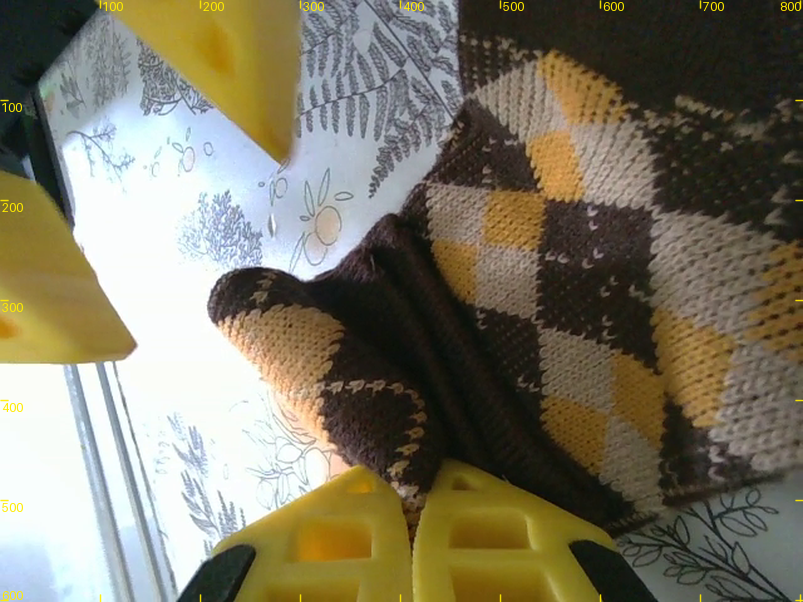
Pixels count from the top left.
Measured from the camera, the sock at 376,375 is 8 centimetres away.
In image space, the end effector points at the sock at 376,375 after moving up.
